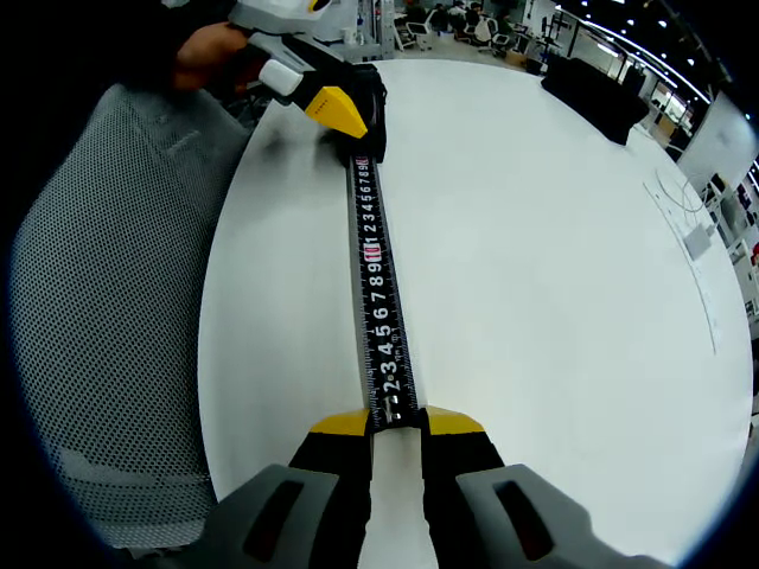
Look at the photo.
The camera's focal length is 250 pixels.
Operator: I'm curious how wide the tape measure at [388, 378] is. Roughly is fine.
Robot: 0.02m.
